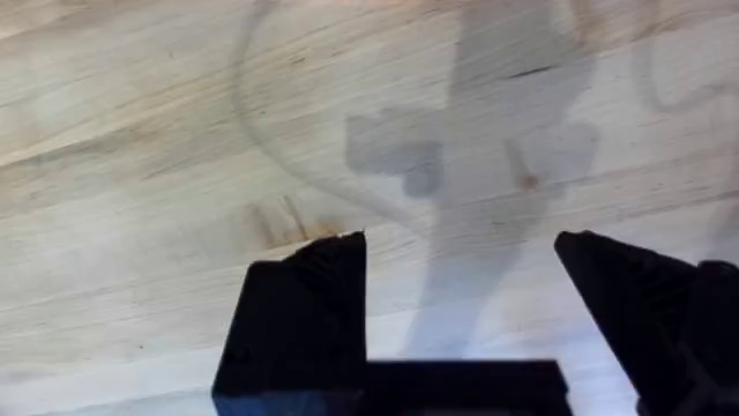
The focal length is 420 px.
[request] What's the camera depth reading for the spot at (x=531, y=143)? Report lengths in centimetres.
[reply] 33.0 cm
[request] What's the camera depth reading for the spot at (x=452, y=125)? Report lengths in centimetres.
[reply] 33.1 cm
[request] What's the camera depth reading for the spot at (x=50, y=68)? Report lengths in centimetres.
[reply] 34.6 cm
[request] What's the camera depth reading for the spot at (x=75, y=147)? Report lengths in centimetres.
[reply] 36.9 cm
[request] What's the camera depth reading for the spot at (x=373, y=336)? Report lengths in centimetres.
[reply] 41.0 cm
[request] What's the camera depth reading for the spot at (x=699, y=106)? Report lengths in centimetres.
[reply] 30.9 cm
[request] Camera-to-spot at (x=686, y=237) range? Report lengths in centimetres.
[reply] 34.4 cm
